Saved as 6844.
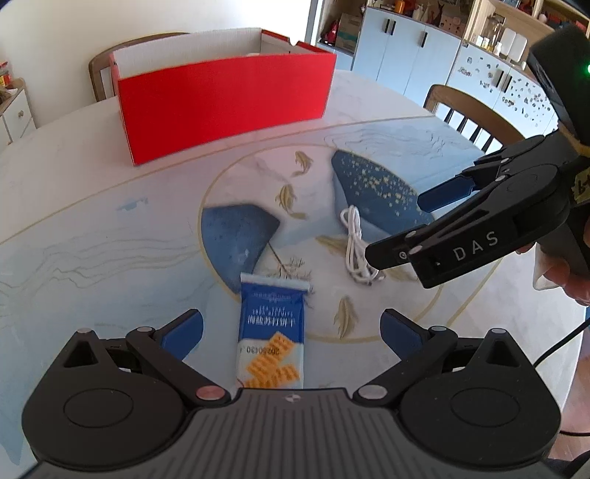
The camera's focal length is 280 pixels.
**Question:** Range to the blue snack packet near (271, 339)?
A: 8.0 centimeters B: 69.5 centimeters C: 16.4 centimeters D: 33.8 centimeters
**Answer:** C

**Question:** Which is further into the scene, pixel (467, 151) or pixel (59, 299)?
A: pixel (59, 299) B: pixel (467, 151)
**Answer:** B

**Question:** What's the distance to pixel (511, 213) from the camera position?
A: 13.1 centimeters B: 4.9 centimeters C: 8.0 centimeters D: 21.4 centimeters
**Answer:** C

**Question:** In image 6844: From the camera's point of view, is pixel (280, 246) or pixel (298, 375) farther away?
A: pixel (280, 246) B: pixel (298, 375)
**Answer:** A

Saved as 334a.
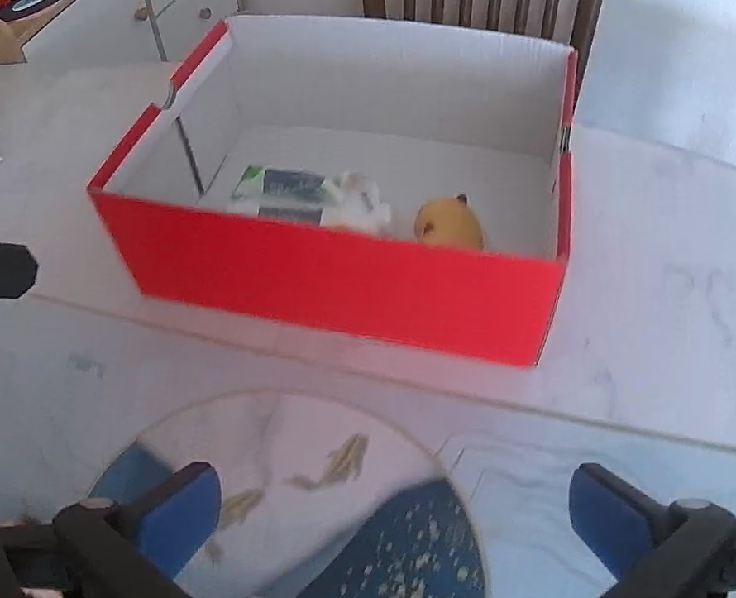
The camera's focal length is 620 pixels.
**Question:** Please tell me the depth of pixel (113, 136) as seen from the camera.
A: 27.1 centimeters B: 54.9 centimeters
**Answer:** B

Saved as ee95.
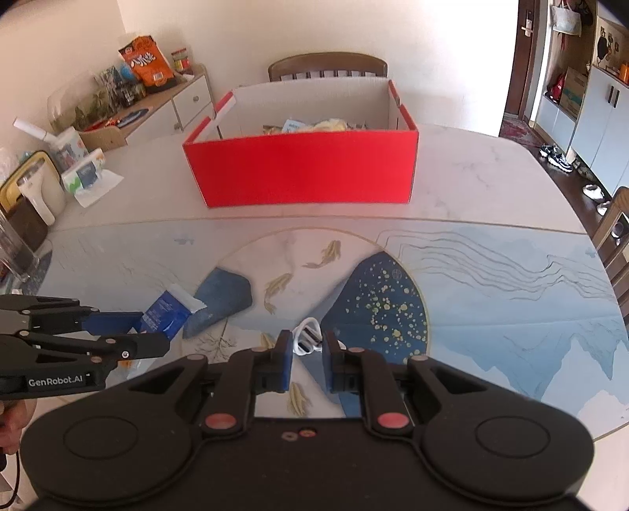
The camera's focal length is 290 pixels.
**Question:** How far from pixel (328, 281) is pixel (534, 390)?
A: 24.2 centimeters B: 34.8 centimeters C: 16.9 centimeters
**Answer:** A

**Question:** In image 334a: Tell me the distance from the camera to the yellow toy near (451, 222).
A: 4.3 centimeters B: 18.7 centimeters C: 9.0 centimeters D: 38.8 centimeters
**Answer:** D

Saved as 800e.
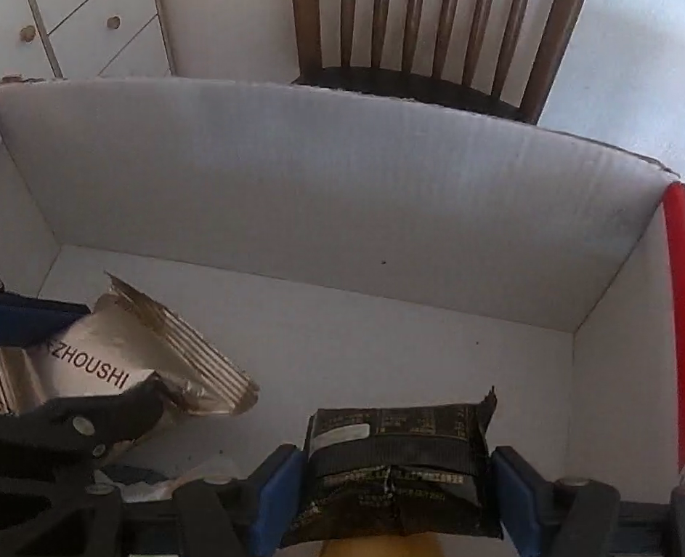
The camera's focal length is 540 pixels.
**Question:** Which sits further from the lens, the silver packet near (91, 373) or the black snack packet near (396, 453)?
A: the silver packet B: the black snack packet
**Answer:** A

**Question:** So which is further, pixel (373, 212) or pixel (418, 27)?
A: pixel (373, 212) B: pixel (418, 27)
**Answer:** B

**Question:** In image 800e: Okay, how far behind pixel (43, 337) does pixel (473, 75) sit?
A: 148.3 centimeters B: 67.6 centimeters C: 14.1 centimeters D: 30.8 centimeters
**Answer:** B

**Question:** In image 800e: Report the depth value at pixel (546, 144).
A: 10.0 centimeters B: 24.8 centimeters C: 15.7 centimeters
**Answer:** C

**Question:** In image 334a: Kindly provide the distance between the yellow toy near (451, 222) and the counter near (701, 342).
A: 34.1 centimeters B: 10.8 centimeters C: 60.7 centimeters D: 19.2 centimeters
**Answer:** D

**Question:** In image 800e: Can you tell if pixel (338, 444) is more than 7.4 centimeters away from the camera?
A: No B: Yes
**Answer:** B

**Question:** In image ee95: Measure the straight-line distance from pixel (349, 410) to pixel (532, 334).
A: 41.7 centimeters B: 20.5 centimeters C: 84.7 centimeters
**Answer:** B

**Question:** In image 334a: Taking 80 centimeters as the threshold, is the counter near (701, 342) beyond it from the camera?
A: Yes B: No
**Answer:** B

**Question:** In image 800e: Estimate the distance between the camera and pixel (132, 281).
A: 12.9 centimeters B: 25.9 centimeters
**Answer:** B

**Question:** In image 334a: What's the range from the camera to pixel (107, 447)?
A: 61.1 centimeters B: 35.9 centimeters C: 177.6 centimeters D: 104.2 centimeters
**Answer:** B

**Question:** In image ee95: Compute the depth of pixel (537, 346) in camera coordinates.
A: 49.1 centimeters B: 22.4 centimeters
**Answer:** B

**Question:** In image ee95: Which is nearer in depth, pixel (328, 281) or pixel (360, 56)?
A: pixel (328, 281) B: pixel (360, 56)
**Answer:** A

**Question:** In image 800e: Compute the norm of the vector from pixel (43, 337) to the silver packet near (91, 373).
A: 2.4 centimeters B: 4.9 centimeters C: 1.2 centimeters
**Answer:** A

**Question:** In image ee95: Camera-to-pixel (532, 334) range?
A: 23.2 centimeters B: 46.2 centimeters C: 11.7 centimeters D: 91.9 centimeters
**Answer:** A

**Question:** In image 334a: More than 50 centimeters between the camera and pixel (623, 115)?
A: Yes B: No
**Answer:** A

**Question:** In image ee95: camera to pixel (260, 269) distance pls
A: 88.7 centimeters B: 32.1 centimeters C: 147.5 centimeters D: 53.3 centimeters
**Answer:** B

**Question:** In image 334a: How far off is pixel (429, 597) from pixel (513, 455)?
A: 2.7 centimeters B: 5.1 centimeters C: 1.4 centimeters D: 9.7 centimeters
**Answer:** D

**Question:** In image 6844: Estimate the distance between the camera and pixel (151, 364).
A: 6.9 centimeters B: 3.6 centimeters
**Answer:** A

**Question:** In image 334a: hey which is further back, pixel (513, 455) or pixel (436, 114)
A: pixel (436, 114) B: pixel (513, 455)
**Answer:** A

